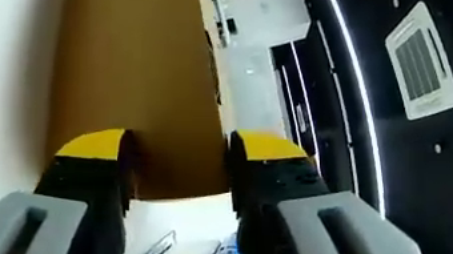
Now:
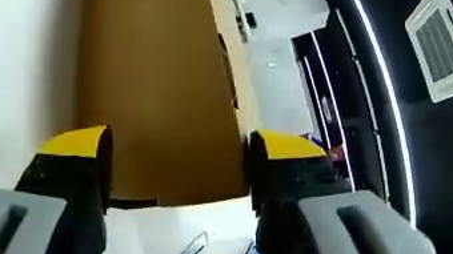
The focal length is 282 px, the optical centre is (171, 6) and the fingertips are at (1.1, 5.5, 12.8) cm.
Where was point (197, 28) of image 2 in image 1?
[184, 24]
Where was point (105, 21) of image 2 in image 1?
[84, 16]
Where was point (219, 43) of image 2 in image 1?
[205, 40]
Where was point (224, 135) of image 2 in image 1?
[205, 133]
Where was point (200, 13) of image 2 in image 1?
[188, 10]
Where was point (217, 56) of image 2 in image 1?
[203, 53]
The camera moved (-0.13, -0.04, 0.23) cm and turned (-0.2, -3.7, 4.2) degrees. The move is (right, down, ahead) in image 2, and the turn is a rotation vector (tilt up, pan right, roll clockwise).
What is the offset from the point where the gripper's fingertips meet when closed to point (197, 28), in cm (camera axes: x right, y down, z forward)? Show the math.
In image 1: (184, 24)
Lens distortion: small
Without the rotation = (184, 24) rotated by (0.2, 3.7, -4.2) degrees = (204, 21)
Parallax in x = 204 - 197 = 7 px, too small to triangulate
Estimated depth ≈ 14.9 cm
Right of the camera = (x - centre x) * depth / focal length = (197 - 171) * 14.9 / 282 = 1.4 cm
Down from the camera = (y - centre y) * depth / focal length = (28 - 6) * 14.9 / 282 = 1.2 cm
Offset = (right, down, depth) - fingertips = (1.4, 1.2, 14.9) - (1.1, 5.5, 12.8) = (0.3, -4.3, 2.1) cm
Between the fingers? no
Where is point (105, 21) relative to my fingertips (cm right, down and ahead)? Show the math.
In image 1: (84, 16)
Lens distortion: small
Without the rotation = (84, 16) rotated by (0.2, 3.7, -4.2) degrees = (104, 20)
Parallax in x = 104 - 105 = -1 px, too small to triangulate
Estimated depth ≈ 18.5 cm
Right of the camera = (x - centre x) * depth / focal length = (105 - 171) * 18.5 / 282 = -4.3 cm
Down from the camera = (y - centre y) * depth / focal length = (21 - 6) * 18.5 / 282 = 1.0 cm
Offset = (right, down, depth) - fingertips = (-4.3, 1.0, 18.5) - (1.1, 5.5, 12.8) = (-5.4, -4.5, 5.7) cm
Between the fingers? no
